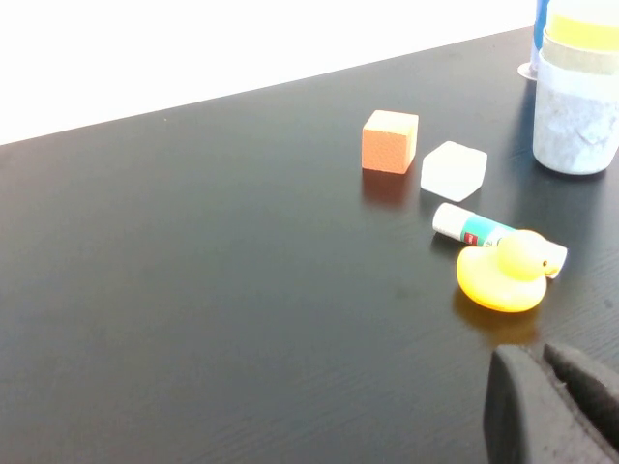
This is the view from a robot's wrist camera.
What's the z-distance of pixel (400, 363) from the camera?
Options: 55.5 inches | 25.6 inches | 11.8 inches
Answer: 11.8 inches
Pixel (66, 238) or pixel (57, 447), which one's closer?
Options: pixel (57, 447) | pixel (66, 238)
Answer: pixel (57, 447)
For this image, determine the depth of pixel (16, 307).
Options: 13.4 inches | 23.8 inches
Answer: 13.4 inches
